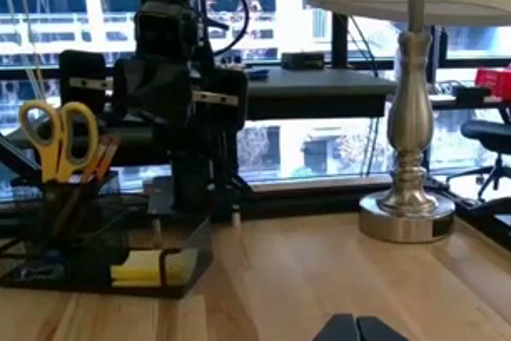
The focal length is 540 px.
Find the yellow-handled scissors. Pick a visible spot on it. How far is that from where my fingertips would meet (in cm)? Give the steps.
Where the fingertips would meet: at (362, 338), depth: about 10.9 cm
Yellow-handled scissors: at (59, 162), depth: about 56.1 cm
Ahead = object depth - fingertip depth = 56.1 - 10.9 = 45.2 cm
Right of the fingertips: about -27.1 cm
Down from the fingertips: about -10.4 cm
Straight-line distance = sqrt(ahead^2 + right^2 + down^2) = sqrt(45.2^2 + (-27.1)^2 + (-10.4)^2) = 53.7 cm
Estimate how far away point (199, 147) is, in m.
0.711
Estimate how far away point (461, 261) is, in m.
0.622
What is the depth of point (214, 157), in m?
0.739
